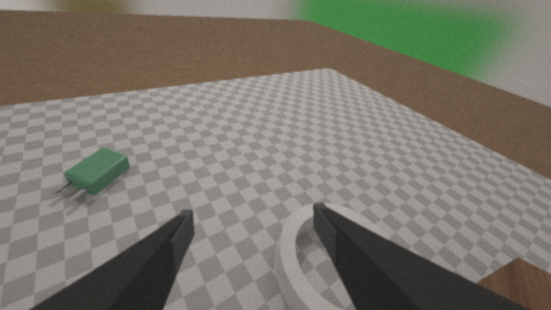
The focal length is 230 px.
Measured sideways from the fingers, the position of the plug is six inches to the left.
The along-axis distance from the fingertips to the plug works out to three inches.
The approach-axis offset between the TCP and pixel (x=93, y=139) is six inches.
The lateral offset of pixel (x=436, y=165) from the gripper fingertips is eleven inches to the right.
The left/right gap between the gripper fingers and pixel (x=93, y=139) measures eight inches to the left.
